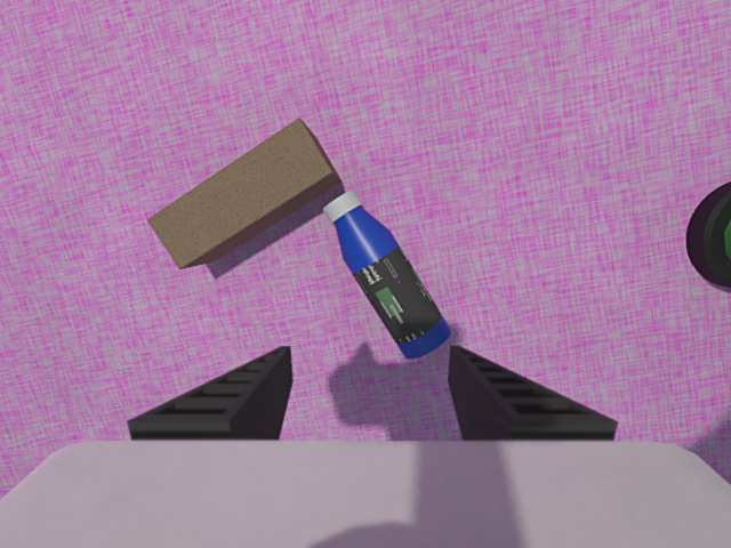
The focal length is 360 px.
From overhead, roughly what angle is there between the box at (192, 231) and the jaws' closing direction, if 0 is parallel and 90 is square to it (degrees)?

31 deg

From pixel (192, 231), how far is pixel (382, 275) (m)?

0.144 m

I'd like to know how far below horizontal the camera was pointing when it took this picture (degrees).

81 deg

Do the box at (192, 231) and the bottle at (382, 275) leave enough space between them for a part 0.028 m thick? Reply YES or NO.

NO

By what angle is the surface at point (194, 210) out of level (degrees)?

0 deg

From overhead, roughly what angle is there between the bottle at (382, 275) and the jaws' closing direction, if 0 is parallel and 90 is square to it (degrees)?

58 deg

